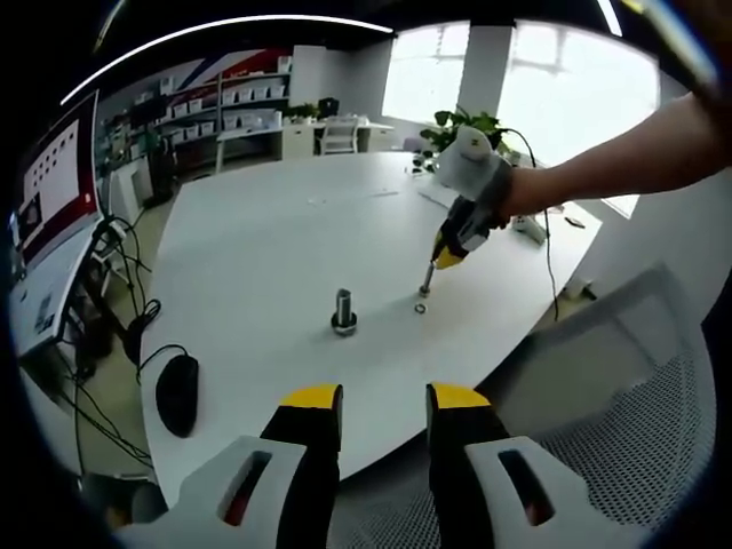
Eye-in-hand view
Question: Quick one: depth of the point at 478,335, in inches? Number only.
Answer: 13.8

Question: Find the real distance, not the image one, between the point at 478,335 and the point at 394,295. (in inches) Number only.
Answer: 6.0

Question: Can you tell me which is farther away, the point at 519,129 or the point at 394,295?
Answer: point at 519,129

Question: The point at 557,279 or the point at 456,333, which one's closer?
Answer: point at 456,333

